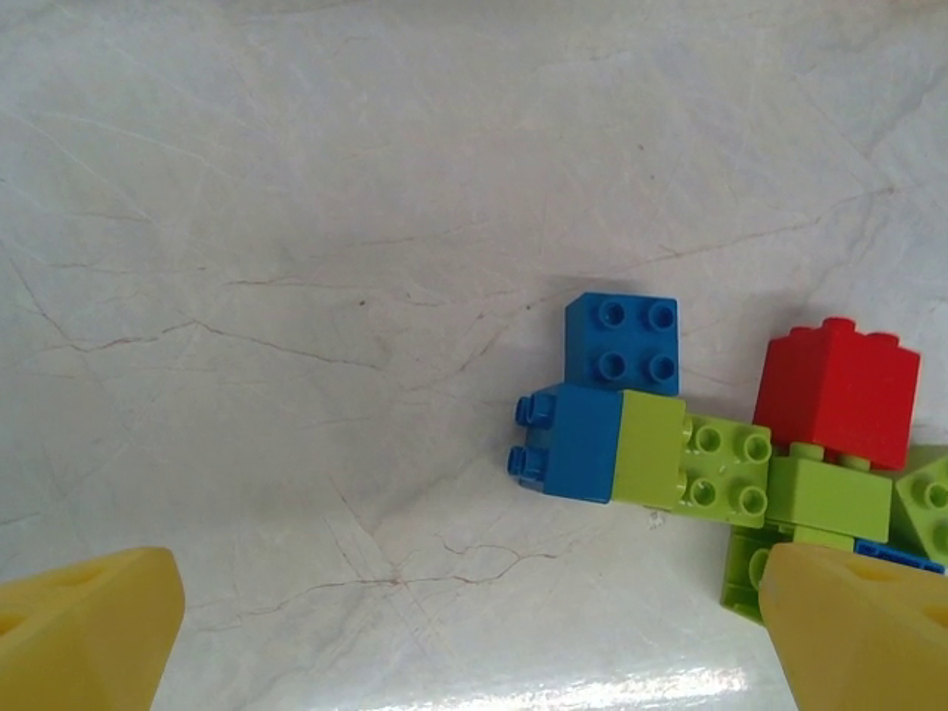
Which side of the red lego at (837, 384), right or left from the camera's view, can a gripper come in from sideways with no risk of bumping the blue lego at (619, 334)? Right.
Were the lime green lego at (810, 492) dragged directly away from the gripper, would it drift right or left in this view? Right.
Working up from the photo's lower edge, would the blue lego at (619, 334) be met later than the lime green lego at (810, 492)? Yes.
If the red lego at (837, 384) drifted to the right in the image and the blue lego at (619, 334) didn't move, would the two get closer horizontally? No.
